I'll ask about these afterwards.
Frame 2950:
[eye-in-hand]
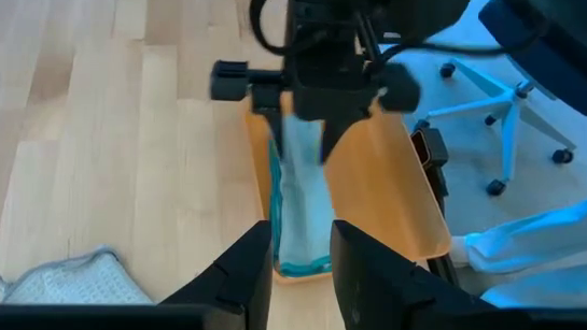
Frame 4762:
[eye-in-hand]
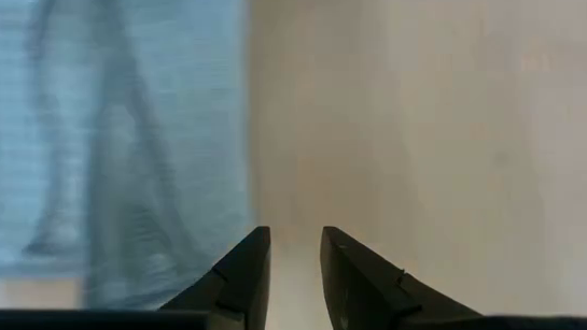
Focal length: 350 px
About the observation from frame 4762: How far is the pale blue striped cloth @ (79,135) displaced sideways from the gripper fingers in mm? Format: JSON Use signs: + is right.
{"right_mm": -94}
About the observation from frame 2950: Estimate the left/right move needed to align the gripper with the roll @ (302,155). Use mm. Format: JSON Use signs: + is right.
{"right_mm": 32}
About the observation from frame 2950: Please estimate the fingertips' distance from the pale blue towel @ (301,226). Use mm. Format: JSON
{"value_mm": 267}
